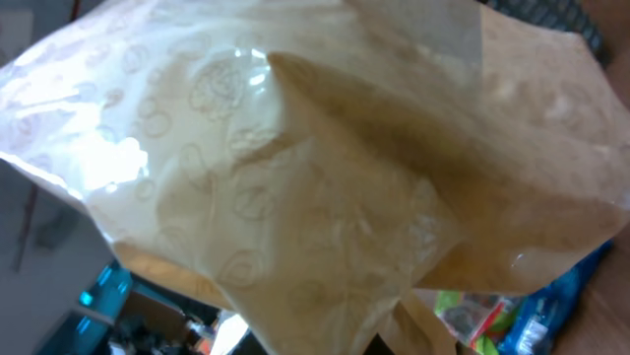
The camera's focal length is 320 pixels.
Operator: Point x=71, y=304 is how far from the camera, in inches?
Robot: Approximately 97.3 inches.
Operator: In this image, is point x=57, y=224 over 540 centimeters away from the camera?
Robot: no
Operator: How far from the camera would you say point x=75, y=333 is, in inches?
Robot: Maybe 99.6 inches.
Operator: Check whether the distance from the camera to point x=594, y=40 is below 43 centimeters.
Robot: no
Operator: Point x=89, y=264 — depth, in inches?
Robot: Maybe 100.5 inches.
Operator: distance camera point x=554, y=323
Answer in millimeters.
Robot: Its depth is about 369 millimeters.
